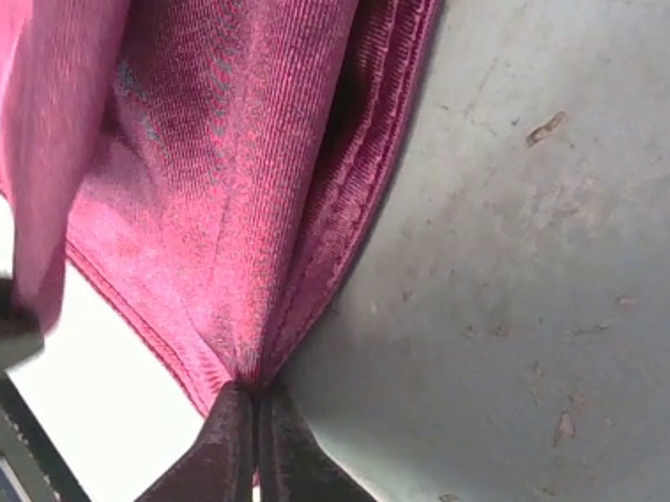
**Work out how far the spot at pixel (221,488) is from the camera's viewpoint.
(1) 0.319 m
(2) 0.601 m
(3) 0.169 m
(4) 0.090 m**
(4) 0.090 m

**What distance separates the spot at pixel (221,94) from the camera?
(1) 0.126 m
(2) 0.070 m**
(1) 0.126 m

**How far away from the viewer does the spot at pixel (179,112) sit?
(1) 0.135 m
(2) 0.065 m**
(1) 0.135 m

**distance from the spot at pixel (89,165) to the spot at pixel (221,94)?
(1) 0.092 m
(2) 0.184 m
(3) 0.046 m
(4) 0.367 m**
(3) 0.046 m

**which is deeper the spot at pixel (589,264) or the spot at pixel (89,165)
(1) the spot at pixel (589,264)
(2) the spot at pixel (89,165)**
(2) the spot at pixel (89,165)

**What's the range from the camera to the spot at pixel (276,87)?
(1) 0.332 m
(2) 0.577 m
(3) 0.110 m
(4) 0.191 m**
(3) 0.110 m

